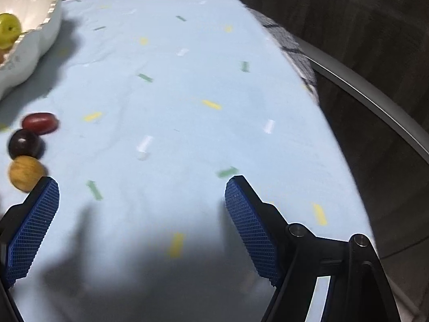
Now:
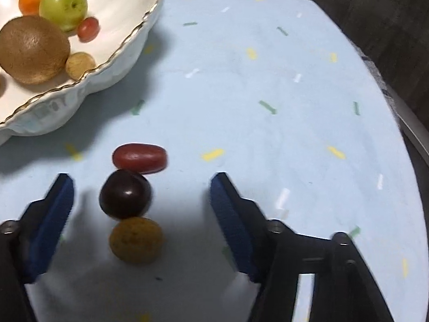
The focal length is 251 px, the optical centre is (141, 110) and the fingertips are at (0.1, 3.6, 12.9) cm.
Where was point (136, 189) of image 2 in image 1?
[28, 139]
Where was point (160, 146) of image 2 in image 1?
[52, 113]
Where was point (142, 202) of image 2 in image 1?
[33, 148]
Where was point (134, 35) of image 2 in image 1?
[23, 37]
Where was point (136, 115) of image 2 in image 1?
[44, 98]
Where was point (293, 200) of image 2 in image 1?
[155, 145]
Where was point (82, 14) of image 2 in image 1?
[16, 35]
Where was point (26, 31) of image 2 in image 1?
out of view
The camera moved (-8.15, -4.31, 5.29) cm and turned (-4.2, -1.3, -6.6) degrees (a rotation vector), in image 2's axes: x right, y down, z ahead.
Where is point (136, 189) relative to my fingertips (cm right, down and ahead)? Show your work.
In image 1: (28, 139)
Lens distortion: too large to triangulate
Estimated depth ≈ 12.5 cm
Right of the camera ≈ -0.3 cm
Down from the camera ≈ 4.1 cm
From the fingertips = (right, down, depth) - fingertips = (-0.3, 4.1, 12.5) - (0.1, 3.6, 12.9) = (-0.4, 0.5, -0.4) cm
If I closed now, would that point be between the fingertips? yes
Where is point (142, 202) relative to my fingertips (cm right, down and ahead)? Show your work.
In image 1: (33, 148)
Lens distortion: too large to triangulate
Estimated depth ≈ 12.4 cm
Right of the camera ≈ 0.1 cm
Down from the camera ≈ 4.8 cm
From the fingertips = (right, down, depth) - fingertips = (0.1, 4.8, 12.4) - (0.1, 3.6, 12.9) = (0.0, 1.2, -0.5) cm
If I closed now, would that point be between the fingertips? yes
